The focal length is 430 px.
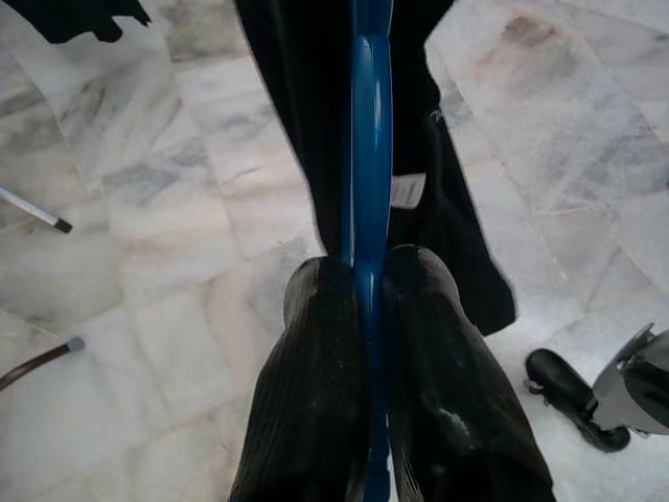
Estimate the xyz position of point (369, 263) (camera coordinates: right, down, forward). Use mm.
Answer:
(7, 3, 94)

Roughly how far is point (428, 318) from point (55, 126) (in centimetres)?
127.7

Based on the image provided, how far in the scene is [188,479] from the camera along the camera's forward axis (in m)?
0.771

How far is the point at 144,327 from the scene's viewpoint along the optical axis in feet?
2.848

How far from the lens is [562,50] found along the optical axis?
0.976m

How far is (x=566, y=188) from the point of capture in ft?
2.849

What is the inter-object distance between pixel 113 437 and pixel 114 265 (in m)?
0.353

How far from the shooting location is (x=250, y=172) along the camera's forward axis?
0.956 meters

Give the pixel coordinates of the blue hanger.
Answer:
[370, 158]

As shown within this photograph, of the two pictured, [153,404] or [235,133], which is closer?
[153,404]

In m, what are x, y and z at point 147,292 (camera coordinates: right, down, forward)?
(-0.408, 0.092, 0.892)

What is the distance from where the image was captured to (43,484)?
0.807 metres

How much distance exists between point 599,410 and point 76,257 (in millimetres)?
1038

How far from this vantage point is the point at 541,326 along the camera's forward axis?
2.540ft

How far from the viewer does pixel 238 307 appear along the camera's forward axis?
33.86 inches

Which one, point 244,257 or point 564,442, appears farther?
point 244,257

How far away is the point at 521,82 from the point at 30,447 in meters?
1.295

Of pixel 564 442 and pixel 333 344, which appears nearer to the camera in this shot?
pixel 333 344
